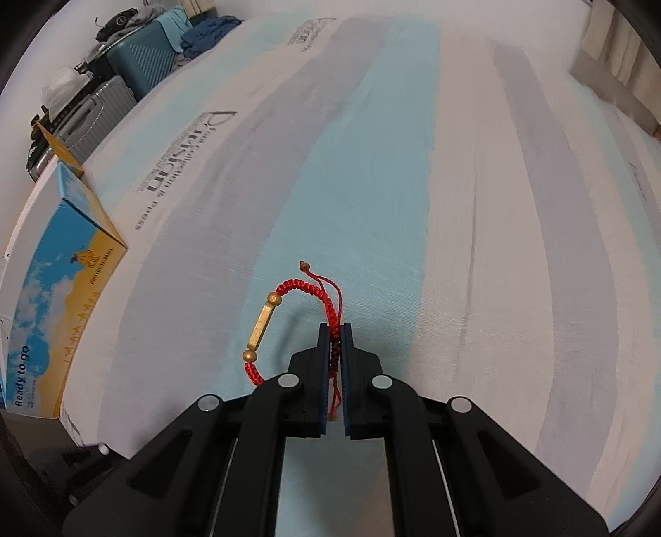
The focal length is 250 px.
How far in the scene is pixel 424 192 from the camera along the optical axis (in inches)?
9.94

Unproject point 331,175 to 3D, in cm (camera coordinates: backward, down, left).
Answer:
(-26.8, -10.3, 0.7)

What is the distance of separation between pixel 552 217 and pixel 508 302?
15.7 centimetres

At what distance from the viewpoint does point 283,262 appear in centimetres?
22.5

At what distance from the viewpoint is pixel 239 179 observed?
27.6 centimetres

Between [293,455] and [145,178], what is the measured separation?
0.43 metres

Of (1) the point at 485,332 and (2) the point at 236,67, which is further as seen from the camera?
(2) the point at 236,67

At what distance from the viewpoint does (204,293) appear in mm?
215

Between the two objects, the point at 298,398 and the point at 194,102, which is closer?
the point at 298,398

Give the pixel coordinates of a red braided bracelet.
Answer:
(307,286)

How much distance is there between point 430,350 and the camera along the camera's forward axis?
0.18m

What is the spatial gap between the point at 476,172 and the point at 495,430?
0.30m

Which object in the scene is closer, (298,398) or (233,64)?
(298,398)

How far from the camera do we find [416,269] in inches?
8.44

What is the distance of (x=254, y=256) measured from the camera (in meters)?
0.23

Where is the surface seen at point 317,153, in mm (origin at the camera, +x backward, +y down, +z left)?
(-285, -139, 23)

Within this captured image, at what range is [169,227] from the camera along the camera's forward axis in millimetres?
253

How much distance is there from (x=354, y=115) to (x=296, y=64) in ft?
0.94
